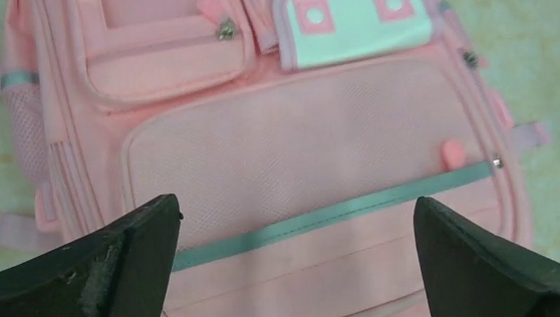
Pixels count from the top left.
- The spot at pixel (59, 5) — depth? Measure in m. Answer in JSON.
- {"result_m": 0.309}
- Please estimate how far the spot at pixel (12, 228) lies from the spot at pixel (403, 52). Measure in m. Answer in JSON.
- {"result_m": 0.335}
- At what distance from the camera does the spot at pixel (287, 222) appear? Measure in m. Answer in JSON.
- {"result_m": 0.248}
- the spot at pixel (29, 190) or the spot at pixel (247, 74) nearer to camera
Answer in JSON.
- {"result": "spot at pixel (247, 74)"}
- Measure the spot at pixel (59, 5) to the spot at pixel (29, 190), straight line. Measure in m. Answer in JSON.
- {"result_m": 0.156}
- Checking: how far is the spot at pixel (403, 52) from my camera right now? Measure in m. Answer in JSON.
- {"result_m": 0.309}
